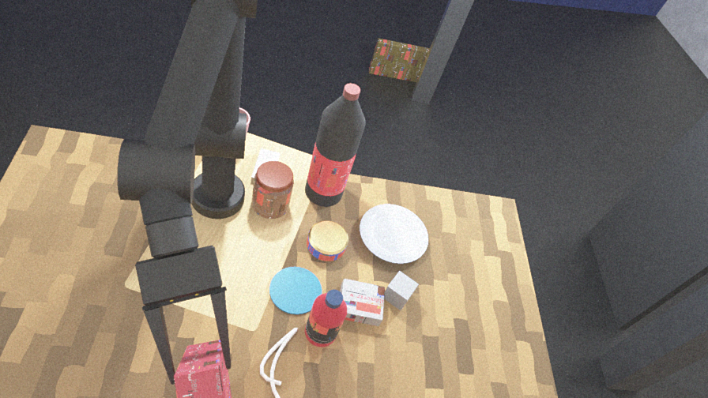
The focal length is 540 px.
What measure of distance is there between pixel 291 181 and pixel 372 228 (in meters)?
0.220

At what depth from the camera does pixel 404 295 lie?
106.5 centimetres

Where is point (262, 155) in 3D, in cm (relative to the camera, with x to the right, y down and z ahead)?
(-21.0, -9.9, 124.1)

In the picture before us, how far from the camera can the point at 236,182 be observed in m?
1.159

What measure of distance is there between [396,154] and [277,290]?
154.1 centimetres

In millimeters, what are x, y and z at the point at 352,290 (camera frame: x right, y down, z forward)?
(-4, 181, 1068)

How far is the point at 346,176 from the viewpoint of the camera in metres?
1.158

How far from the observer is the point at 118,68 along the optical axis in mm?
2460

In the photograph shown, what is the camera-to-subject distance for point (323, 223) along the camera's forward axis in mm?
1145

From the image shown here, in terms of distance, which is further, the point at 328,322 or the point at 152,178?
the point at 328,322

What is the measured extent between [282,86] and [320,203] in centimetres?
154.8

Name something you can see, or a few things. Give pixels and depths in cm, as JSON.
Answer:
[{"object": "bottle", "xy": [325, 318], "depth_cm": 93.3}, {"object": "block", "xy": [400, 290], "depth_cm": 107.1}, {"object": "coaster", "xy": [295, 290], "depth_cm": 106.8}, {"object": "plate", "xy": [393, 234], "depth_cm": 120.7}]

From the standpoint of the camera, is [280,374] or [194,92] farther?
[280,374]

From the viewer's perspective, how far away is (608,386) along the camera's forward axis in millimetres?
1995

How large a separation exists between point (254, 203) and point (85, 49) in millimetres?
1829

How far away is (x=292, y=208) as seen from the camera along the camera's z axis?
1193 millimetres

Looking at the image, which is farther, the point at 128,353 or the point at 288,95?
the point at 288,95

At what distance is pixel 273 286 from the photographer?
106.3cm
